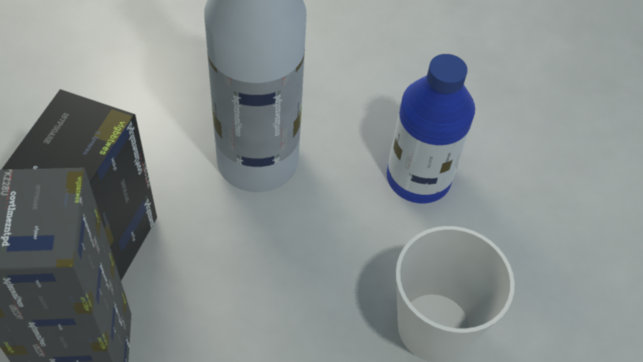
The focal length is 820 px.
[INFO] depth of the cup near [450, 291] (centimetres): 68.1
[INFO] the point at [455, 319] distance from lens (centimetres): 67.8
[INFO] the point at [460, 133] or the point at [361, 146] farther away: point at [361, 146]
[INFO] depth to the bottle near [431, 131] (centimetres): 65.9
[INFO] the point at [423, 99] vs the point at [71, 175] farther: point at [423, 99]
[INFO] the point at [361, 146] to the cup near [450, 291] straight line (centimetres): 17.1
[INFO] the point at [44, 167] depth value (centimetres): 56.9
